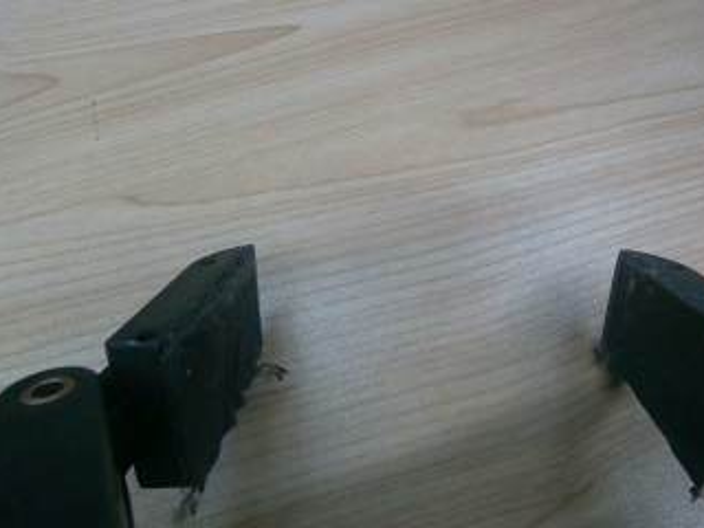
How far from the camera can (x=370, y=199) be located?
0.121 m

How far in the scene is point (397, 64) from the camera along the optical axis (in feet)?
0.471

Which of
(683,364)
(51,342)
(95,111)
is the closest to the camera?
(683,364)

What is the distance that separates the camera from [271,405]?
0.325 ft

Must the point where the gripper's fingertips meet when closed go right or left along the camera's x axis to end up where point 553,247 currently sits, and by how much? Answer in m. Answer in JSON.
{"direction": "right", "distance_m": 0.030}

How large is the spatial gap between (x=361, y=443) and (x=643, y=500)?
55mm

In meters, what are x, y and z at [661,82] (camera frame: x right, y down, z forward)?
(0.093, -0.055, 0.136)

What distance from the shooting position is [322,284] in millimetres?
111

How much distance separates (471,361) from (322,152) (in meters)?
0.067

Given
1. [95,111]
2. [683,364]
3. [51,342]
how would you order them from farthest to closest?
[95,111]
[51,342]
[683,364]

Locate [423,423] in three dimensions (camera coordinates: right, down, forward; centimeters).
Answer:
(1.5, 3.2, 9.6)

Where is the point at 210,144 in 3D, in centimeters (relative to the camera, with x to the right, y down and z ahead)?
(-3.8, -3.3, 13.2)

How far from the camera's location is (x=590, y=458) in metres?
0.090

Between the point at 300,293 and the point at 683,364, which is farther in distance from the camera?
the point at 300,293

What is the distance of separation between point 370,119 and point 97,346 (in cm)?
8.8

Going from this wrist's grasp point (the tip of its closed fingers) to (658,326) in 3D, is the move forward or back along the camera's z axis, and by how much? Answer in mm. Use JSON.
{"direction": "back", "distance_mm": 40}

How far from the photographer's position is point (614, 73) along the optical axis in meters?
0.138

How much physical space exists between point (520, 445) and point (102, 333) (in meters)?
0.092

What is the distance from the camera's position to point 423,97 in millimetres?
137

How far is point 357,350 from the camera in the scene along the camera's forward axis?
0.339 ft

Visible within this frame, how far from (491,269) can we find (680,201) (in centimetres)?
5.5

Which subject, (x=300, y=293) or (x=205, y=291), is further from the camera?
(x=300, y=293)

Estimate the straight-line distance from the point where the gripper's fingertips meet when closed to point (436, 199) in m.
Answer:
0.025

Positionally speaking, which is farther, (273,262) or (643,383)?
(273,262)

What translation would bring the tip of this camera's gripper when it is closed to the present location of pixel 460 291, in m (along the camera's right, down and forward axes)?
(0.006, 0.000, -0.003)

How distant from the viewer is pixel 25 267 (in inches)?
4.61

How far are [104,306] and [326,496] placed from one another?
0.065 meters
